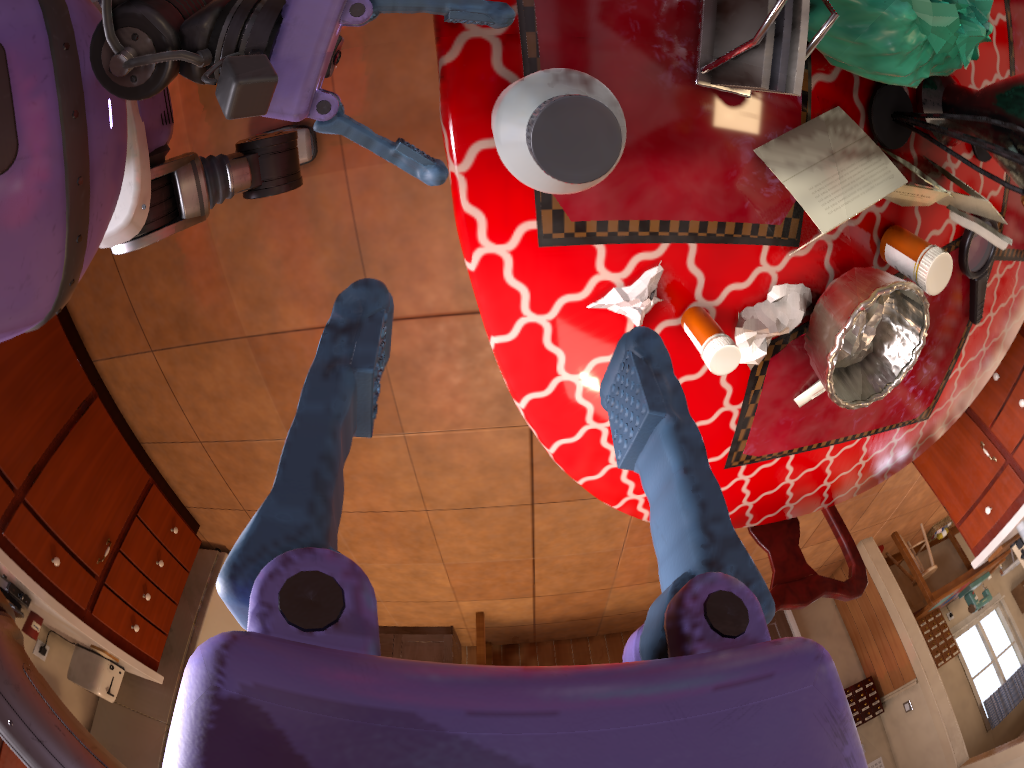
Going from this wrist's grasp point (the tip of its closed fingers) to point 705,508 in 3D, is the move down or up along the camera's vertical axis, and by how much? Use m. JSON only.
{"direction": "down", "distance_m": 0.038}

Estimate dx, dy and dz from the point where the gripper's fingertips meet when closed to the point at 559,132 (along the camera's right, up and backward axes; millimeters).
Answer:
(26, 113, -61)

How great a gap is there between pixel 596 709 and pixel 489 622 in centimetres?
300.0

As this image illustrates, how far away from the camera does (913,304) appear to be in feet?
1.265

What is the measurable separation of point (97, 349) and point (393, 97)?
151.6cm

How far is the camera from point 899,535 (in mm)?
2689

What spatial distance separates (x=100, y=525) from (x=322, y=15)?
76.61 inches

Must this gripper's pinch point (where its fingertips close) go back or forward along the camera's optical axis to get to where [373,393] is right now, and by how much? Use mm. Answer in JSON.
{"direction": "back", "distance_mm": 36}

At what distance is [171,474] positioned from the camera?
1663 millimetres

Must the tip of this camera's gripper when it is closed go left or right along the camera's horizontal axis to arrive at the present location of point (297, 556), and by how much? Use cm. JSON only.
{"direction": "left", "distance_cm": 2.8}

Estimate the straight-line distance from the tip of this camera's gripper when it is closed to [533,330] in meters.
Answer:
0.330

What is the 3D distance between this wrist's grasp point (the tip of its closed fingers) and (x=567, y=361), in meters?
0.359

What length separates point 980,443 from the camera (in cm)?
117.2

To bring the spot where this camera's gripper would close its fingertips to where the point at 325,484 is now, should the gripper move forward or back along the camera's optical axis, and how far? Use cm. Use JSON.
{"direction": "back", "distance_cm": 6.5}

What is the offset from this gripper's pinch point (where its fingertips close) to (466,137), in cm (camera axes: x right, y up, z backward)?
(-3.6, 19.9, -20.5)

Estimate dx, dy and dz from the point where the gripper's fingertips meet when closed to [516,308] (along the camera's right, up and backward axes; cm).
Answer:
(0.7, 6.4, -31.0)

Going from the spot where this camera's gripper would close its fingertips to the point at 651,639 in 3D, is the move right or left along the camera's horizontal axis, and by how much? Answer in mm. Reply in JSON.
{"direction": "right", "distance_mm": 27}

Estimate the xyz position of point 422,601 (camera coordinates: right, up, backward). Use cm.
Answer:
(-53.1, -129.0, -238.9)

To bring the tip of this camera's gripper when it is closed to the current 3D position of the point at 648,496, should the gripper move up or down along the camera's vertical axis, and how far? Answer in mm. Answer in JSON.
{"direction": "down", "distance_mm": 40}

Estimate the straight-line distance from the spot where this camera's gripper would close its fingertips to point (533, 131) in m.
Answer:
0.129
